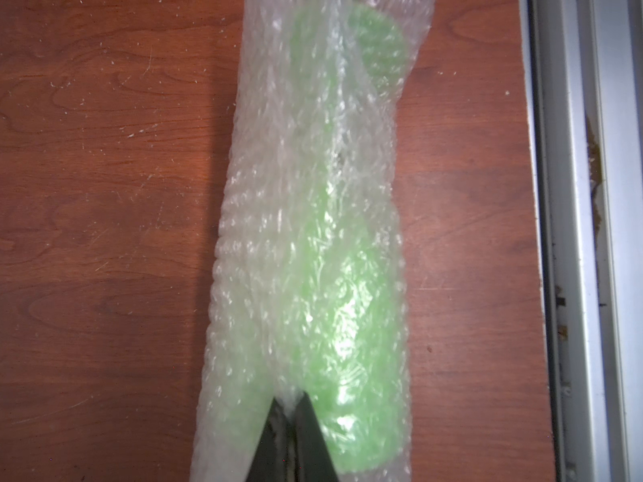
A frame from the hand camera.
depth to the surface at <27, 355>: 166 mm.
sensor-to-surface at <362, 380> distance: 91 mm.
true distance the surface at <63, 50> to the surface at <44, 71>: 21 mm.
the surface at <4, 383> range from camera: 164 mm.
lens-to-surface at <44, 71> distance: 183 mm.
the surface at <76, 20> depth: 186 mm.
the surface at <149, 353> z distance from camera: 167 mm.
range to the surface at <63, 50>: 184 mm.
